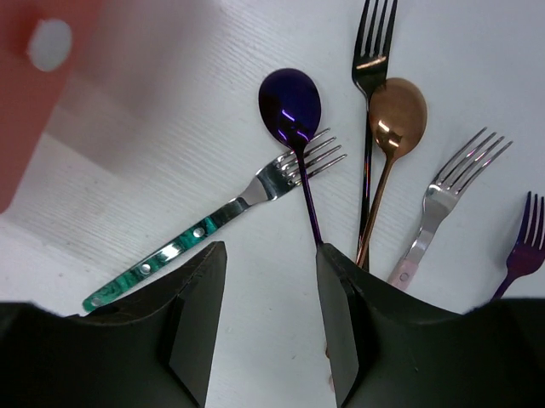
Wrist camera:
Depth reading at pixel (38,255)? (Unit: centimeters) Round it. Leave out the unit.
24
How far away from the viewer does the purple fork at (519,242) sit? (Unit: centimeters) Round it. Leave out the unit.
23
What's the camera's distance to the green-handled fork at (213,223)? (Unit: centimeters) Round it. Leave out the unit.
23
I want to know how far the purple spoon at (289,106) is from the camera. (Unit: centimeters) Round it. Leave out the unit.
22
